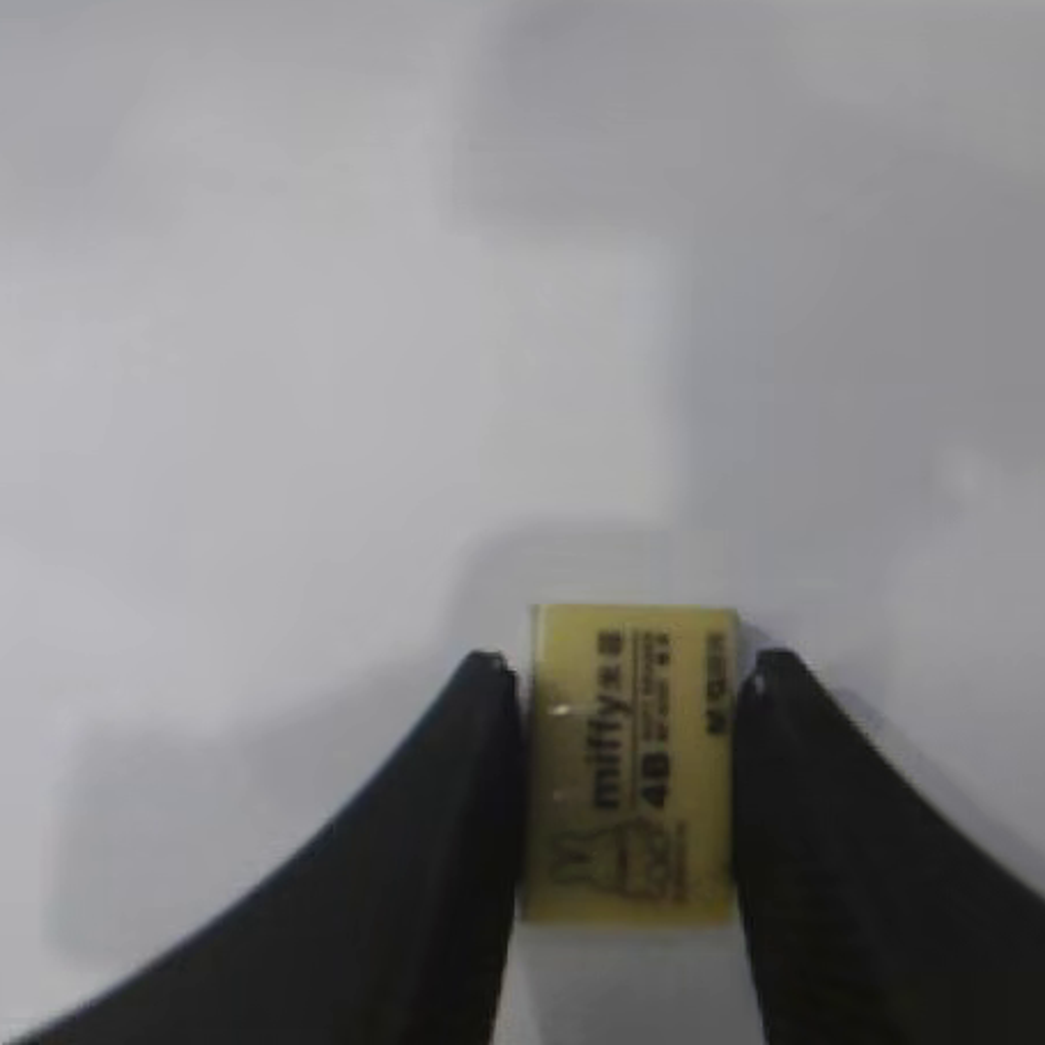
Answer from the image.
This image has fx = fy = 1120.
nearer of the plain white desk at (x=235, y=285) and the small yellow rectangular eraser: The small yellow rectangular eraser.
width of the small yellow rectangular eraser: 1.9 centimetres.
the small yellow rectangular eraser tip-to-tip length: 3.0 centimetres.
